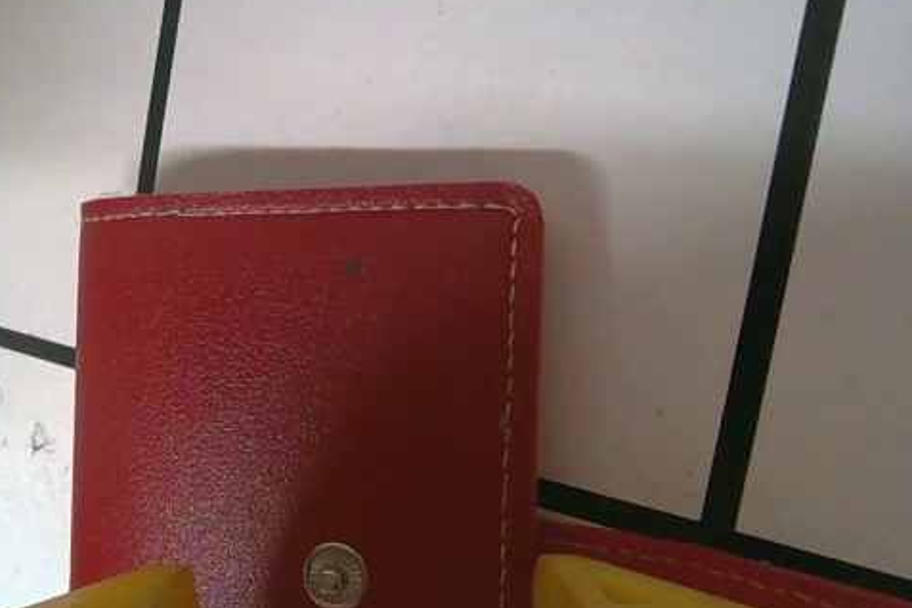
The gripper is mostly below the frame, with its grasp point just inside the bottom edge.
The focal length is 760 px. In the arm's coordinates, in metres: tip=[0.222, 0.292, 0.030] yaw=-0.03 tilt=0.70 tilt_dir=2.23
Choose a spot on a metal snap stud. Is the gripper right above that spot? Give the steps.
Metal snap stud: at (337, 576)
Spot straight below the gripper: (385, 586)
Offset right in the picture ≈ -0.006 m
Offset up in the picture ≈ 0.001 m
Picture right, in the arm's axes = (cos(yaw), sin(yaw)) = (cos(-0.03), sin(-0.03)) = (1.000, -0.030)
Picture up, in the arm's axes = (-sin(yaw), cos(yaw)) = (0.030, 1.000)
Move = offset right × picture right + offset up × picture up = -0.006 × (1.000, -0.030) + 0.001 × (0.030, 1.000) = (-0.006, 0.001) m
Goal = tip + move = (0.222, 0.292) + (-0.006, 0.001) = (0.216, 0.293) m
Length of the move = √((-0.006)² + 0.001²) = 0.006 m
Lined up (within 0.02 m)? 0.006 < 0.02, so yes
